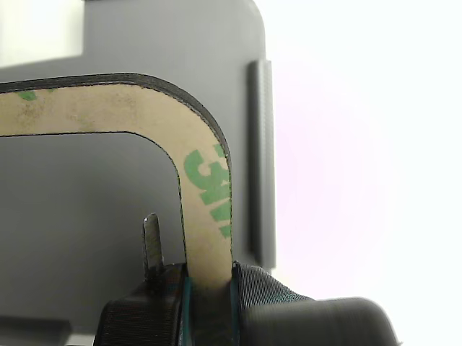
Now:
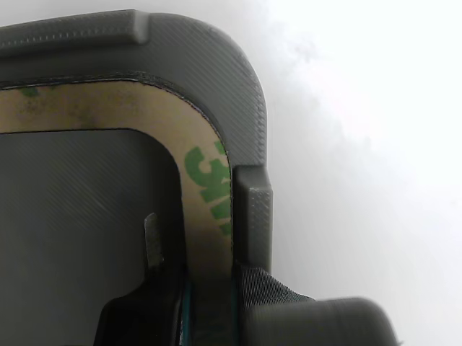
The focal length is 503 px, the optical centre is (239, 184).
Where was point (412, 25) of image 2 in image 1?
out of view
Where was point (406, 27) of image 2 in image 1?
out of view
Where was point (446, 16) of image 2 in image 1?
out of view
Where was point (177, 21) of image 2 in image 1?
out of view
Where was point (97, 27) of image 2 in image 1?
out of view
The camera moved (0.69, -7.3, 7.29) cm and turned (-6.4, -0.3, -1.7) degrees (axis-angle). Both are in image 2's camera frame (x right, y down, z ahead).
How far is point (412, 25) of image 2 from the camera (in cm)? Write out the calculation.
Same point in image 1: out of view, so can't triangulate
Depth ≈ 18.3 cm
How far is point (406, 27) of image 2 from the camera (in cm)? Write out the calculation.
Same point in image 1: out of view, so can't triangulate
Depth ≈ 18.3 cm
